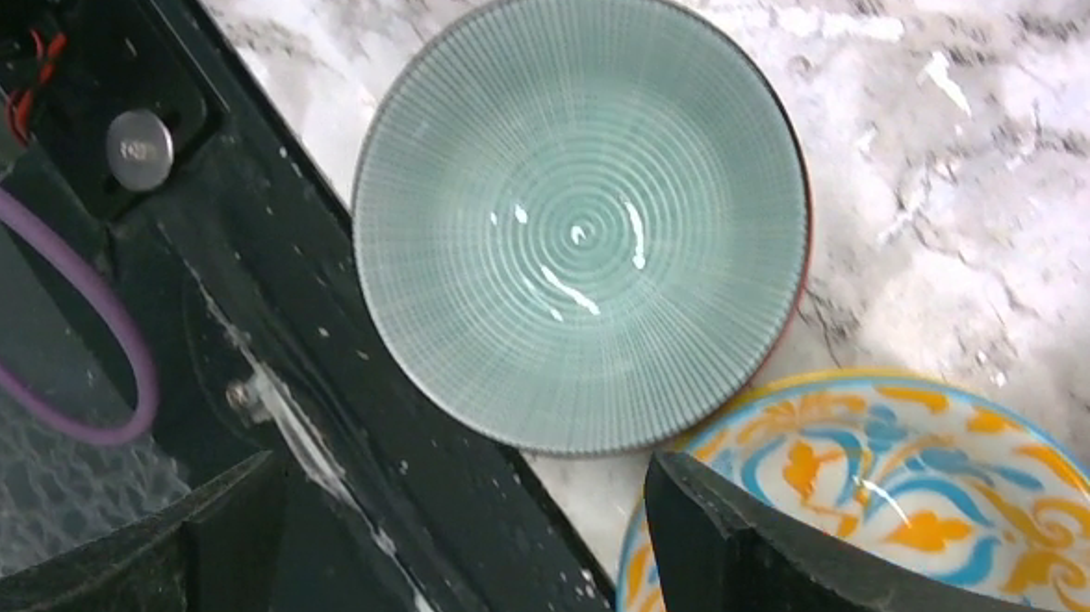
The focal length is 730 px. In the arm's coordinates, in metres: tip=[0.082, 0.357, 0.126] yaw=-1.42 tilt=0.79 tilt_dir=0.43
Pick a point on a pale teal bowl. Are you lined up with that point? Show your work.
Pale teal bowl: pixel (581, 227)
Where the gripper would land if lowered vertically: (515, 426)
Gap right in the image ≈ 0.010 m
Gap up in the image ≈ 0.053 m
Image right, in the arm's axes = (cos(yaw), sin(yaw)) = (cos(-1.42), sin(-1.42)) = (0.150, -0.989)
Image up, in the arm's axes = (-sin(yaw), cos(yaw)) = (0.989, 0.150)
Move = gap right × image right + gap up × image up = 0.010 × (0.150, -0.989) + 0.053 × (0.989, 0.150) = (0.054, -0.002) m
New position = tip + move = (0.082, 0.357) + (0.054, -0.002) = (0.136, 0.355) m
Distance to move = √(0.054² + (-0.002)²) = 0.054 m
Lined up (within 0.02 m)? 0.054 ≥ 0.02, so no
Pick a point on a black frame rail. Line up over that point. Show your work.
Black frame rail: pixel (366, 540)
Where the gripper would land if lowered vertically: (515, 426)
Gap right in the image ≈ -0.077 m
Gap up in the image ≈ -0.062 m
Image right, in the arm's axes = (cos(yaw), sin(yaw)) = (cos(-1.42), sin(-1.42)) = (0.150, -0.989)
Image up, in the arm's axes = (-sin(yaw), cos(yaw)) = (0.989, 0.150)
Move = gap right × image right + gap up × image up = -0.077 × (0.150, -0.989) + (-0.062) × (0.989, 0.150) = (-0.073, 0.067) m
New position = tip + move = (0.082, 0.357) + (-0.073, 0.067) = (0.009, 0.424) m
Distance to move = √((-0.073)² + 0.067²) = 0.099 m
Already lined up (within 0.02 m)? 0.099 ≥ 0.02, so no
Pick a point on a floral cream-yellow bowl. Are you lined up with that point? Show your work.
Floral cream-yellow bowl: pixel (887, 522)
Where the gripper would land if lowered vertically: (515, 426)
Gap right in the image ≈ 0.102 m
Gap up in the image ≈ -0.034 m
Image right, in the arm's axes = (cos(yaw), sin(yaw)) = (cos(-1.42), sin(-1.42)) = (0.150, -0.989)
Image up, in the arm's axes = (-sin(yaw), cos(yaw)) = (0.989, 0.150)
Move = gap right × image right + gap up × image up = 0.102 × (0.150, -0.989) + (-0.034) × (0.989, 0.150) = (-0.018, -0.106) m
New position = tip + move = (0.082, 0.357) + (-0.018, -0.106) = (0.064, 0.251) m
Distance to move = √((-0.018)² + (-0.106)²) = 0.108 m
Lined up (within 0.02 m)? 0.108 ≥ 0.02, so no
